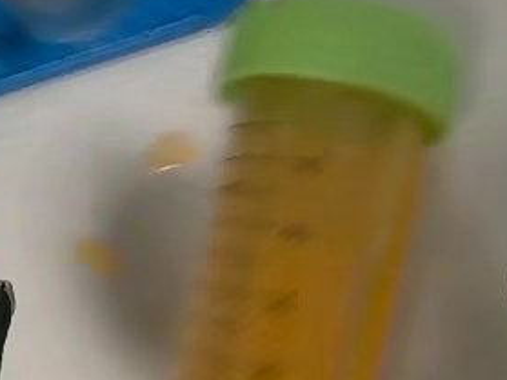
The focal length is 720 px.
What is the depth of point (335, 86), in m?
0.10
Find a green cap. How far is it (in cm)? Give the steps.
Position in the image: (355, 42)
Edge pixels: (233, 35), (459, 83)
Size in the image = √((459 − 233)² + (83 − 35)²) = 231 px
Physical size ≈ 3.4 cm
Distance from the camera = focal length × physical size / size in the image = 720 × 3.4 / 231 = 10.6 cm
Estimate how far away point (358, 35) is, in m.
0.10
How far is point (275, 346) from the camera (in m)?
0.10
